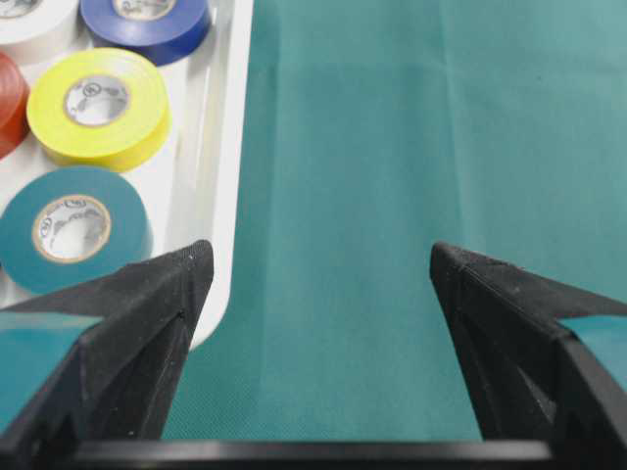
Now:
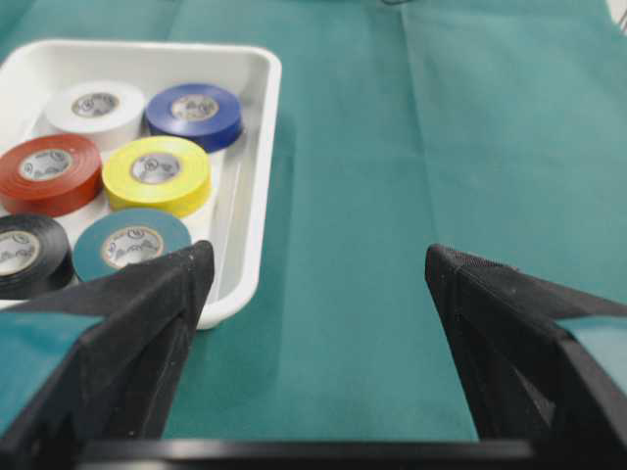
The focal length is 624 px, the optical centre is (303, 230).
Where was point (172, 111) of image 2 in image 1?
[115, 5]
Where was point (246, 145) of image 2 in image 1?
[215, 49]
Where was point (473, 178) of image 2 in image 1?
[507, 98]
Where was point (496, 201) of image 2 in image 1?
[534, 133]
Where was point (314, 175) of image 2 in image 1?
[304, 96]
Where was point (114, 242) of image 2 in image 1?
[48, 217]
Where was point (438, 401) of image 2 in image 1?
[450, 430]
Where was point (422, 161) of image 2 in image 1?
[443, 71]
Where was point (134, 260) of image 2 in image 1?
[78, 235]
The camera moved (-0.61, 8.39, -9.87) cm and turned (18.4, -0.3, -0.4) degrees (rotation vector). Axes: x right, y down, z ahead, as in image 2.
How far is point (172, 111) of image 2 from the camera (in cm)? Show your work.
Same point in image 1: (115, 5)
Lens distortion: small
Without the rotation = (115, 5) rotated by (-18.4, 0.3, 0.4) degrees = (130, 213)
Parallax in y = 213 − 111 = 102 px
Pixels from centre = 213 − 230 = -17 px
Depth = (focal length × move down − pixels from centre × move ahead) / parallax = (624 × 8.39 − (-17) × (-9.87)) / 102 = (5235.36 − 167.79) / 102 = 5067.57 / 102 = 49.7 cm
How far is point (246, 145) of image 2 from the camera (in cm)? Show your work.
Same point in image 1: (215, 49)
Lens distortion: small
Without the rotation = (215, 49) rotated by (-18.4, 0.3, 0.4) degrees = (222, 254)
Parallax in y = 254 − 145 = 109 px
Pixels from centre = 254 − 230 = 24 px
Depth = (focal length × move down − pixels from centre × move ahead) / parallax = (624 × 8.39 − 24 × (-9.87)) / 109 = (5235.36 − (-236.88)) / 109 = 5472.24 / 109 = 50.2 cm
